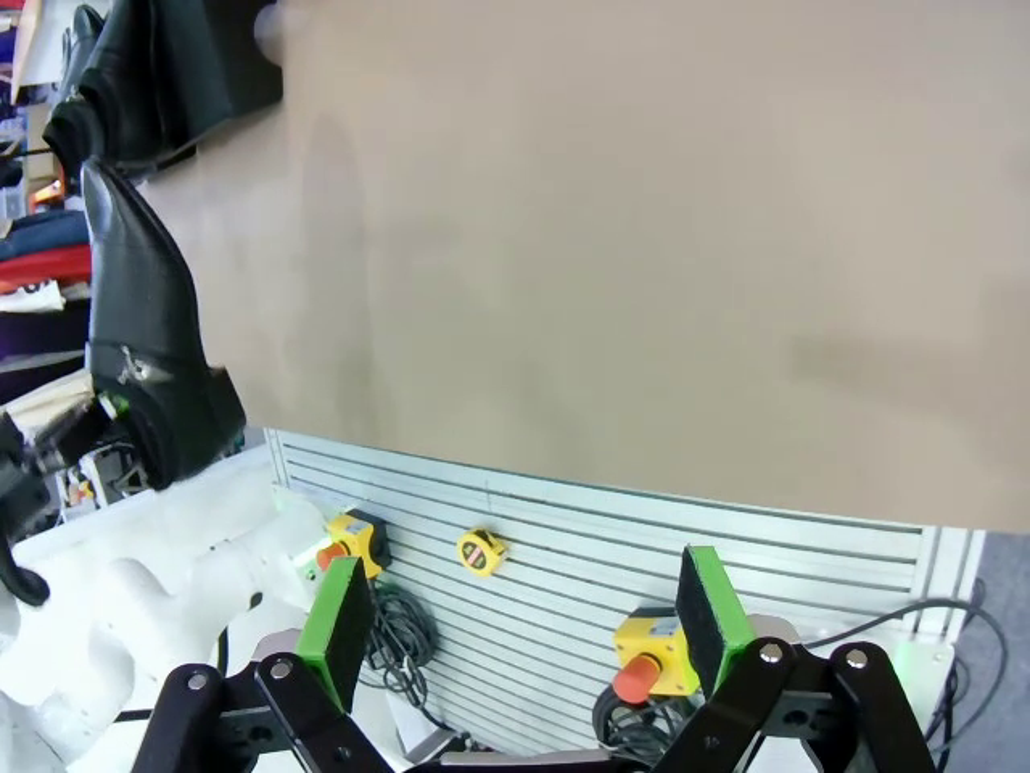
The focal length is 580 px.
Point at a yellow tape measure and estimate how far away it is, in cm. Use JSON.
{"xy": [480, 551], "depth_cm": 70.3}
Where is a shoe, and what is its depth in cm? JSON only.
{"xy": [184, 417], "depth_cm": 40.1}
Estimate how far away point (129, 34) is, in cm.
44.2
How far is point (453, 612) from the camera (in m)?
0.815
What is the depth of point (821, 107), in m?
0.259
